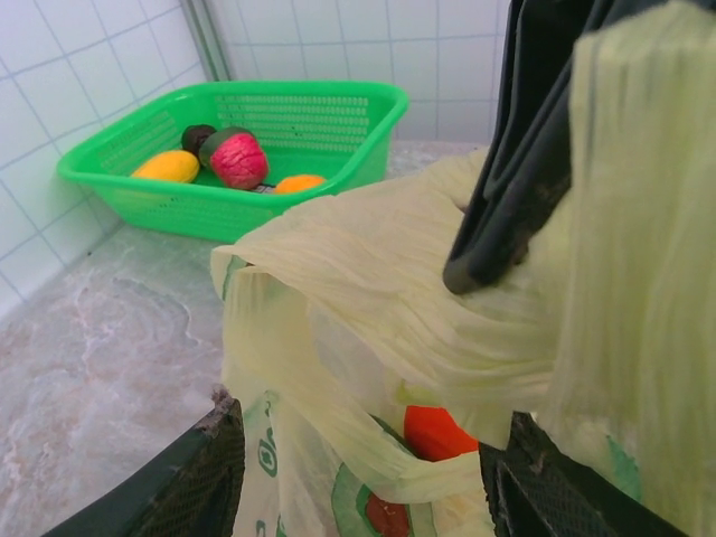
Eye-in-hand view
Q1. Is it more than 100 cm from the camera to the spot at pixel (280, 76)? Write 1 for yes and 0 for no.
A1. 0

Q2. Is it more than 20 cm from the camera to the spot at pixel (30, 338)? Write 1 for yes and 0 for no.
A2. 1

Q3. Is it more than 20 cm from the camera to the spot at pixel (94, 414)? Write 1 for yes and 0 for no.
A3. 1

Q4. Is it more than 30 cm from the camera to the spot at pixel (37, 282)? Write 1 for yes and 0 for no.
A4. 1

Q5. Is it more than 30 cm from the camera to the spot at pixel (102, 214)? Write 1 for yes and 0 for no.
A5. 1

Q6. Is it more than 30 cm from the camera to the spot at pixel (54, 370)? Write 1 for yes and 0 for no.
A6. 1

